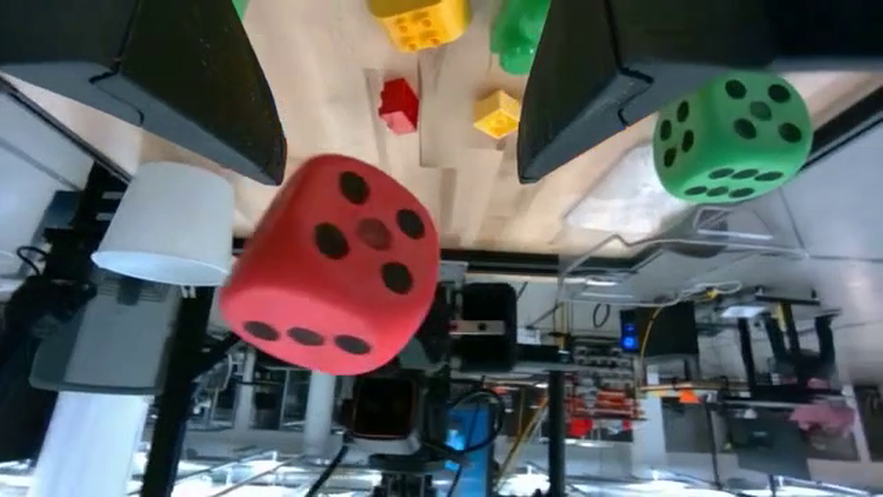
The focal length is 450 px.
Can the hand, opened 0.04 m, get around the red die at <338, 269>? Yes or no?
No

